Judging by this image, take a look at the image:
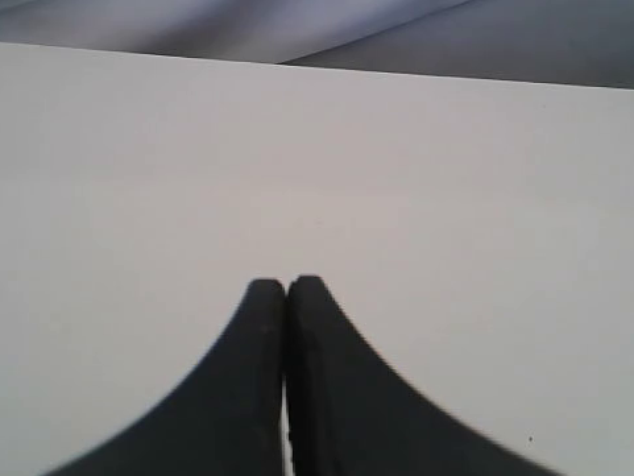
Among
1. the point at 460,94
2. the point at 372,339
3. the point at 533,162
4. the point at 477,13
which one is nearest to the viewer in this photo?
the point at 372,339

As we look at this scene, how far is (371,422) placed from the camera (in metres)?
0.072

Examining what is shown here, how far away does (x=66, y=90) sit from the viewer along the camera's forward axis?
1.991 ft

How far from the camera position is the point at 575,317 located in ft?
1.333

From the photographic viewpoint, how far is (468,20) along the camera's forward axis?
0.908m

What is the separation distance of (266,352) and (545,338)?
1.094 feet

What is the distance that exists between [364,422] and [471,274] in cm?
37.1

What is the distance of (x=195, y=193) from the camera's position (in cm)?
48.3

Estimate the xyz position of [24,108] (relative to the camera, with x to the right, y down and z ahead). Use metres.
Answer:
(-0.266, -0.117, 0.571)

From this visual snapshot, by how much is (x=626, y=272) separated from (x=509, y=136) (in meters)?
0.183

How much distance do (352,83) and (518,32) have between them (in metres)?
0.384

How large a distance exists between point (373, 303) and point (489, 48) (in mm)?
653

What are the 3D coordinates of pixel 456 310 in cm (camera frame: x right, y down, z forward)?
(8.4, 4.3, 40.3)

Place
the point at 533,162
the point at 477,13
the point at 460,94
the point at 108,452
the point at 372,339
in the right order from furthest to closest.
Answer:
the point at 477,13 → the point at 460,94 → the point at 533,162 → the point at 372,339 → the point at 108,452

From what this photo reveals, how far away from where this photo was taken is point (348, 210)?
47.9cm

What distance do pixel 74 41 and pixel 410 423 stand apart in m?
0.990

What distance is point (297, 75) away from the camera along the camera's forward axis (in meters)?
0.666

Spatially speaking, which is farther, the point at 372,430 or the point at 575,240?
the point at 575,240

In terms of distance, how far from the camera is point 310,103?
615mm

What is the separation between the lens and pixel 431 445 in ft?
0.219

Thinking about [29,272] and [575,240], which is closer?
[29,272]

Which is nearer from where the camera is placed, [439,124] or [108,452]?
[108,452]

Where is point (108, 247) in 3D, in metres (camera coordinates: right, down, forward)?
(-0.138, 0.006, 0.427)
